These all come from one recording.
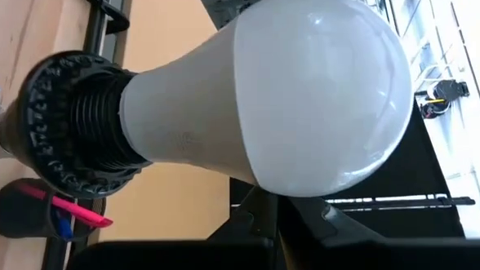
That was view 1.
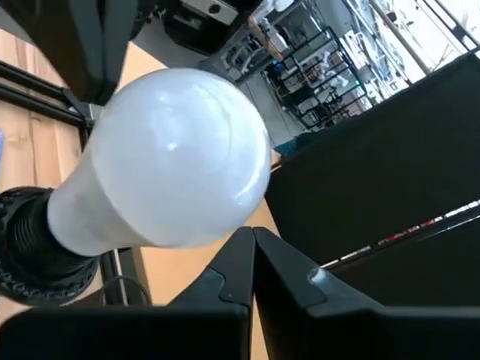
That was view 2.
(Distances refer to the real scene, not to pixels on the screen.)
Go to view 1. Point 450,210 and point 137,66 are 118.9 cm apart.
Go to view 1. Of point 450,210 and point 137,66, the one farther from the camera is point 450,210.
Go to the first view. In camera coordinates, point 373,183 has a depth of 108.8 cm.
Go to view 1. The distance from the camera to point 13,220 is 33.9 cm.
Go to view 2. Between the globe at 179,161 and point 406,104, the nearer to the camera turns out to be the globe at 179,161.
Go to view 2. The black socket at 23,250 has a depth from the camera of 11.7 cm.
